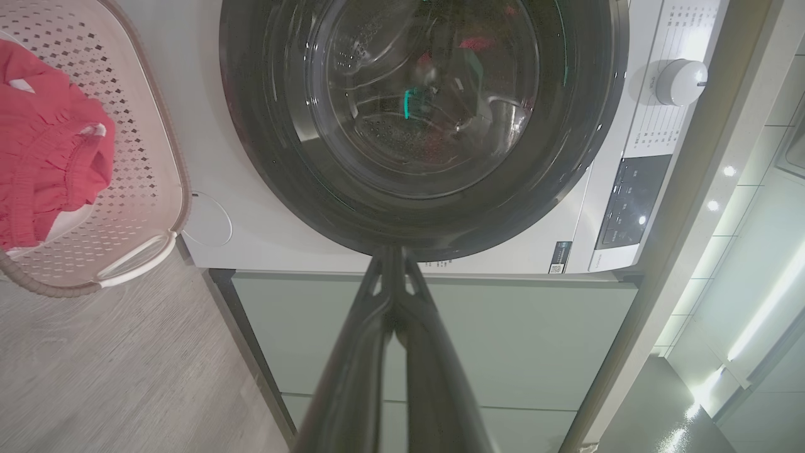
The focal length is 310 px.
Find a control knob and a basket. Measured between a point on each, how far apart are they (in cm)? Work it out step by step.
Control knob: at (676, 81), depth ≈ 37.5 cm
Basket: at (141, 251), depth ≈ 38.1 cm
Difference across the image ≈ 71.1 cm
Depth difference = 38.1 − 37.5 = 0.6 cm
Total distance = √(difference across the image² + depth difference²) = √(71.1² + 0.6²) = 71.1 cm
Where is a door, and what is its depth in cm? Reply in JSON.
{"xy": [585, 145], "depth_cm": 39.1}
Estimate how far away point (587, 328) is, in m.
0.620
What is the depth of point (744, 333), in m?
1.096
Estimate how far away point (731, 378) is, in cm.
114.7
